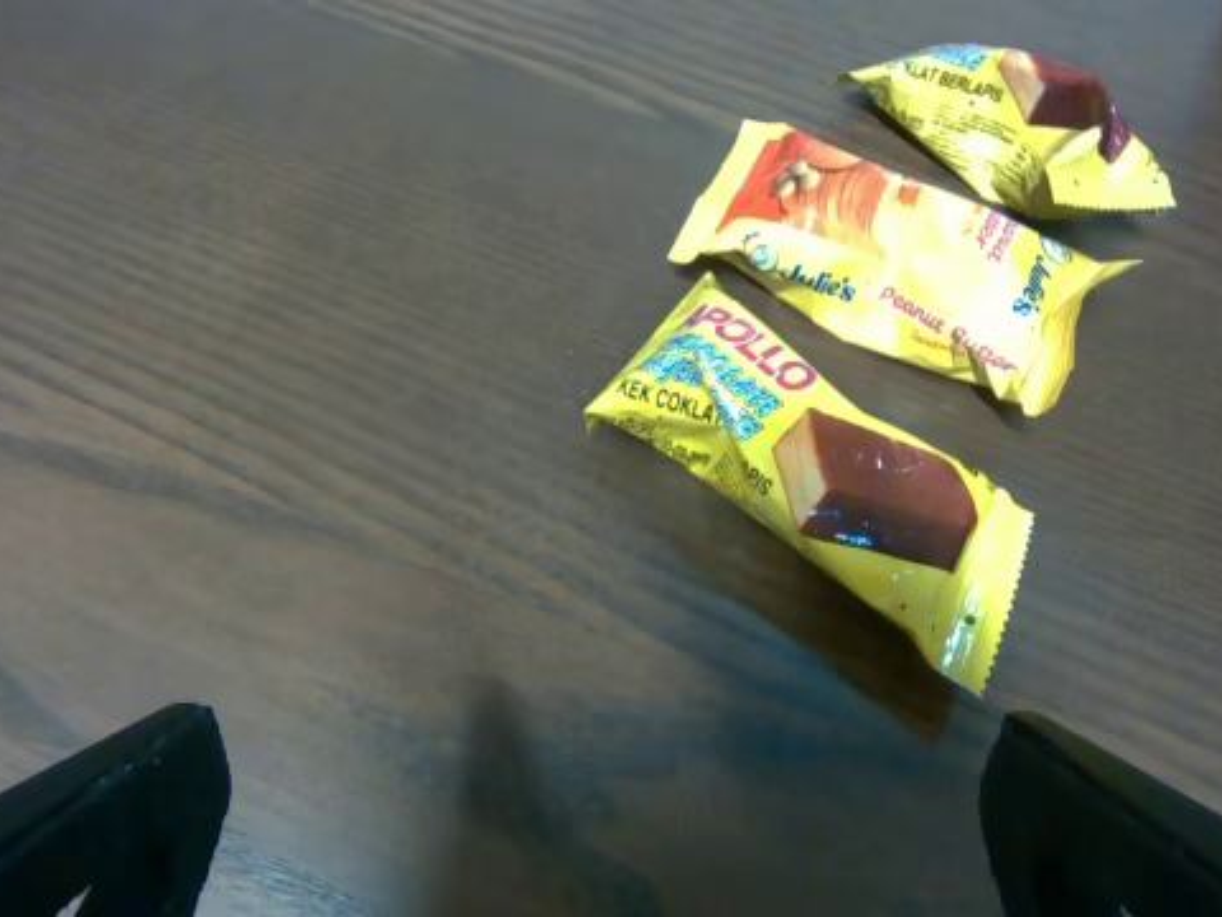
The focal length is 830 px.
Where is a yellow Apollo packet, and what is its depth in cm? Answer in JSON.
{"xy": [889, 513], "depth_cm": 18.6}
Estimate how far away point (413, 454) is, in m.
0.211
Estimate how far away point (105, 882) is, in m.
0.077
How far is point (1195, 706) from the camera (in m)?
0.193
